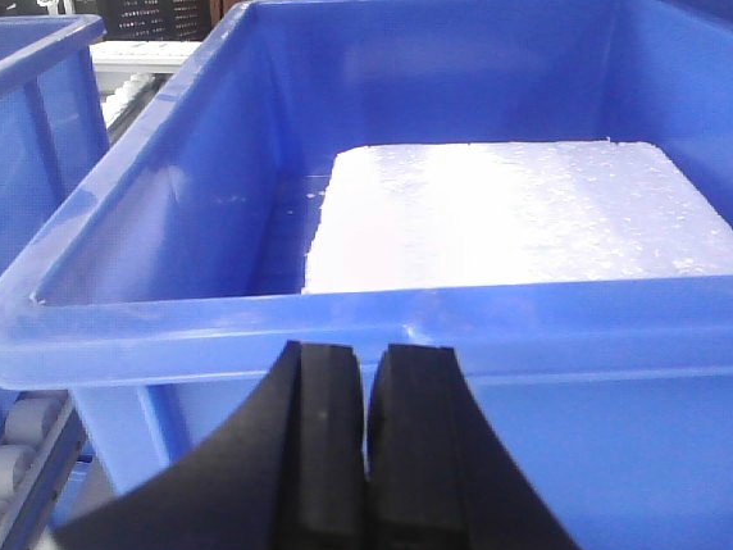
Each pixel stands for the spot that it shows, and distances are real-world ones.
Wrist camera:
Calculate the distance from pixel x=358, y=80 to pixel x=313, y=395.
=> about 524 millimeters
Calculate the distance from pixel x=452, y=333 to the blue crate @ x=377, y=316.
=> about 19 millimeters
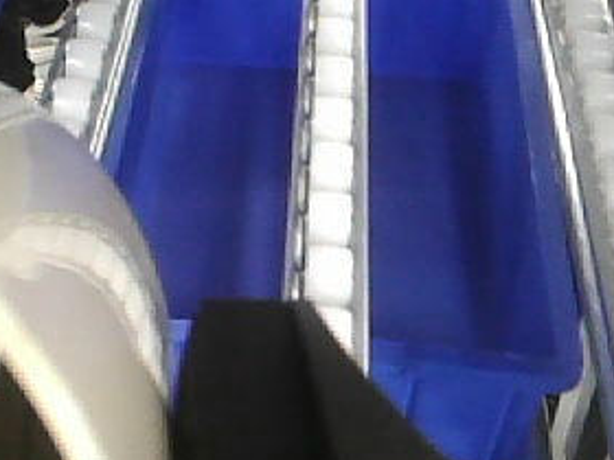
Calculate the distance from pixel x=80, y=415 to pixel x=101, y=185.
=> about 48 millimeters
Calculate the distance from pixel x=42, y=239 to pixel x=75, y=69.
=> about 529 millimeters
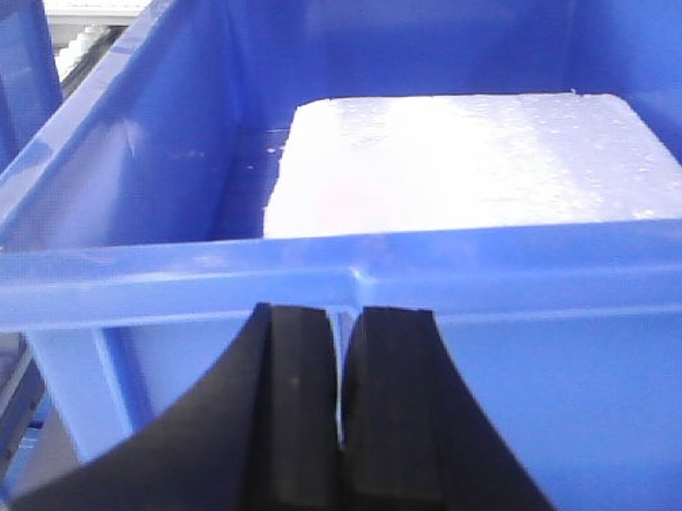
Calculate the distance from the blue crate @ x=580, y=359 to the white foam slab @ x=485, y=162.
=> about 226 millimeters
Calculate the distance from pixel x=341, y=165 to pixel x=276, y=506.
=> about 352 millimeters
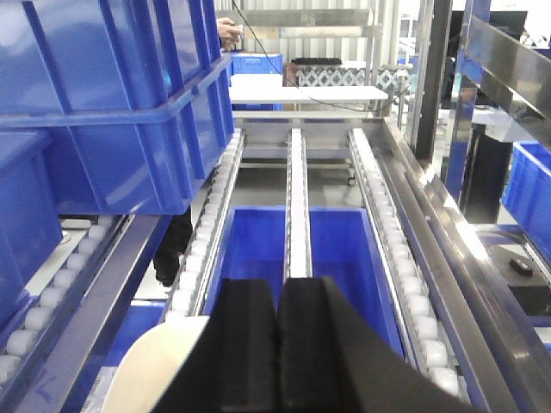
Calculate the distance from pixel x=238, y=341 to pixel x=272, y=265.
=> about 1020 millimeters
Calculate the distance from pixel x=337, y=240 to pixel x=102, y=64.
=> about 703 millimeters
